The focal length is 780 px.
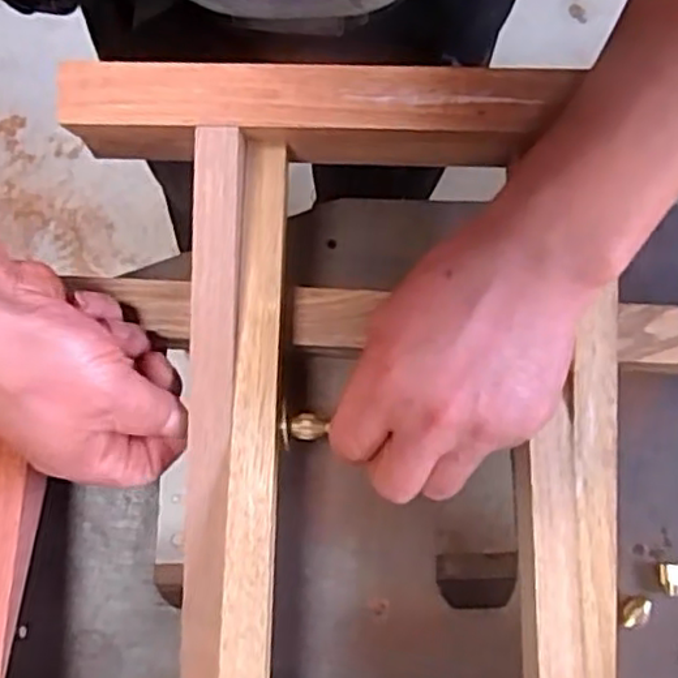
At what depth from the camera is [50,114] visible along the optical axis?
1.293 metres

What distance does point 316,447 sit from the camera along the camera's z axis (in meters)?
0.427

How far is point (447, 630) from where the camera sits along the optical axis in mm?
417

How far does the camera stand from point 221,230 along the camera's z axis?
0.362 metres

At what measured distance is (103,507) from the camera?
0.425 meters

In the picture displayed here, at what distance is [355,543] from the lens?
42.5 cm

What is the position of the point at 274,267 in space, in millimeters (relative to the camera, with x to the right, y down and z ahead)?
(-32, -36, 378)

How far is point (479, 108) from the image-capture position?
14.21 inches

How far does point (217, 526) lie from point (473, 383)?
5.50 inches

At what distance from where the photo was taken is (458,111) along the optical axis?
0.362 m

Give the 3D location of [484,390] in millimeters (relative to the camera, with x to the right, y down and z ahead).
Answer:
(58, 19, 319)

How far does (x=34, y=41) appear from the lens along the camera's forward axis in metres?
1.278

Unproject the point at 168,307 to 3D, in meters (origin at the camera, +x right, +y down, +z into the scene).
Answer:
(-0.091, -0.019, 0.413)

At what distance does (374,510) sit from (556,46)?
1183mm

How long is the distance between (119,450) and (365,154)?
0.192 meters
